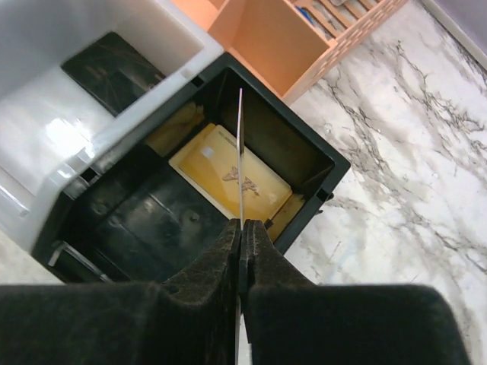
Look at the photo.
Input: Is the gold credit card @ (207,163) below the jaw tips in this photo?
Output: no
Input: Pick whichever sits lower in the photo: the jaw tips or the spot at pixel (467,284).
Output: the spot at pixel (467,284)
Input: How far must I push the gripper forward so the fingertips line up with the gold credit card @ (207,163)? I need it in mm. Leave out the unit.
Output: 110
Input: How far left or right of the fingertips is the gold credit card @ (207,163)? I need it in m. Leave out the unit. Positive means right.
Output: -0.037
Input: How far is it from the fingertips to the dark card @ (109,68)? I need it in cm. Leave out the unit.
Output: 21.2
